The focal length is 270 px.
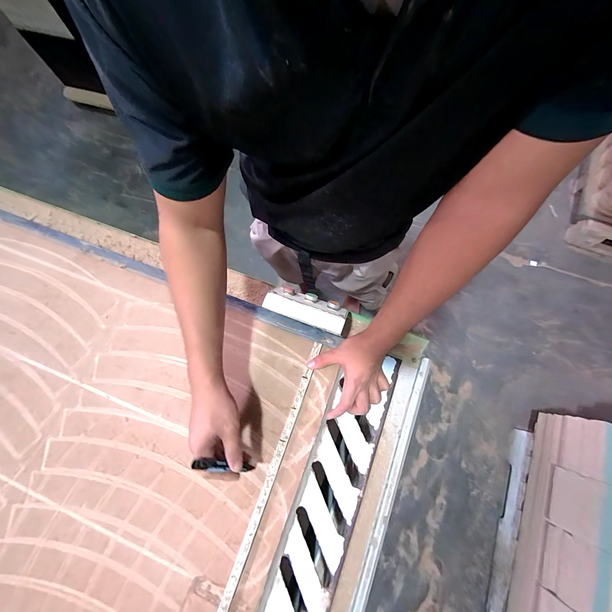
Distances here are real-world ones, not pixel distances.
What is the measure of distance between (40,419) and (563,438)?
63.23 inches

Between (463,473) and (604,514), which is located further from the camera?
(463,473)

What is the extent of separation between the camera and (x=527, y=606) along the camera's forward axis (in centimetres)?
93.9

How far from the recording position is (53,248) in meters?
0.625

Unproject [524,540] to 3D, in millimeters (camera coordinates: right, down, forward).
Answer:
(857, 920, 1045)

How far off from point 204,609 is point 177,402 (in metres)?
0.330

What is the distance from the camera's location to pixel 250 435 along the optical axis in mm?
502

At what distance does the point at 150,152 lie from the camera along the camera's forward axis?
26.9cm

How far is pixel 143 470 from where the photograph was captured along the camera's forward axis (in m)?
0.491

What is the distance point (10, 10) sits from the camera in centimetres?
145.1

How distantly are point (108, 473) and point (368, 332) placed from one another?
1.781 ft

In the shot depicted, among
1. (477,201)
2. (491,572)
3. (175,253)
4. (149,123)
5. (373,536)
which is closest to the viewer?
(149,123)

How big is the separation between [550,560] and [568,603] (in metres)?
0.106

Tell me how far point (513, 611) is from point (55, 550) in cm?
149.3

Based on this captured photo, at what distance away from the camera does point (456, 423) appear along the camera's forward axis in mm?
1294

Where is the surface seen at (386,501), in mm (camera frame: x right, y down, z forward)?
(179, 433, 591)

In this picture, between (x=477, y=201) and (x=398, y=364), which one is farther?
(x=398, y=364)

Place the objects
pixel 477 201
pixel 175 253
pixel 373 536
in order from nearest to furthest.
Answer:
1. pixel 477 201
2. pixel 175 253
3. pixel 373 536

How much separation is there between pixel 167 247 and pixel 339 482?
493 millimetres

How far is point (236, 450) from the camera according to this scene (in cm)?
41.3

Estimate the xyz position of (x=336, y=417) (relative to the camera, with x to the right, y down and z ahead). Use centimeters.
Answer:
(5.6, 20.7, 49.6)

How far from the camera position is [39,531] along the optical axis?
46.8cm

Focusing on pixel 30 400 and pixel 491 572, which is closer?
pixel 30 400
